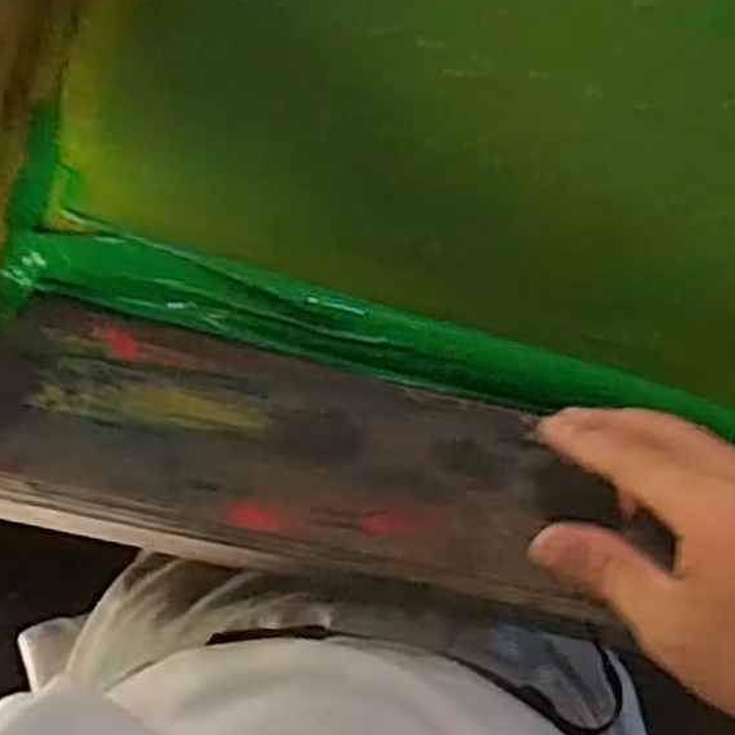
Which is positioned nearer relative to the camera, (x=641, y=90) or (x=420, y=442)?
(x=420, y=442)

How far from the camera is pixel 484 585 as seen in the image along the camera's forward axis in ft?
1.354

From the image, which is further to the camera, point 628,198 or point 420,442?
point 628,198

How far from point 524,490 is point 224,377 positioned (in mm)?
151

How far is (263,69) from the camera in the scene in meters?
0.513

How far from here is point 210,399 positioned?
46.0 cm

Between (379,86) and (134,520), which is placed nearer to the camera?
(134,520)

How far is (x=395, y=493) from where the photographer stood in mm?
436

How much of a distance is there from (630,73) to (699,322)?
5.18 inches

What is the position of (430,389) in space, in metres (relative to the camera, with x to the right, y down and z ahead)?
(0.031, 0.011, 0.485)

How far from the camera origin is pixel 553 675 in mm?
535

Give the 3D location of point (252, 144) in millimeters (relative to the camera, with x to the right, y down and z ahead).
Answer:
(-57, -112, 518)

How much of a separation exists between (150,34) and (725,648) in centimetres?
38.7

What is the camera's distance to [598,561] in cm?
36.1

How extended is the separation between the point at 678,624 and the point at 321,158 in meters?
0.299

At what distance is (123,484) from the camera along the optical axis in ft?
1.369

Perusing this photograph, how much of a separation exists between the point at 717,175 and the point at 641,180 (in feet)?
0.132

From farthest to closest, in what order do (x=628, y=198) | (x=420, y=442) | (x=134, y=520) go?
1. (x=628, y=198)
2. (x=420, y=442)
3. (x=134, y=520)

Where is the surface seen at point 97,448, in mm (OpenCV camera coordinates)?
(-112, 35, 424)

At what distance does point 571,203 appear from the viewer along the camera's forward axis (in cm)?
50.7

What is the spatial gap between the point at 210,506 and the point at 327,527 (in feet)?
0.163

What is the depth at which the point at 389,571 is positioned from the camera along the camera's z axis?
416mm

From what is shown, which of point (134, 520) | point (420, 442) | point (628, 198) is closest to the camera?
point (134, 520)
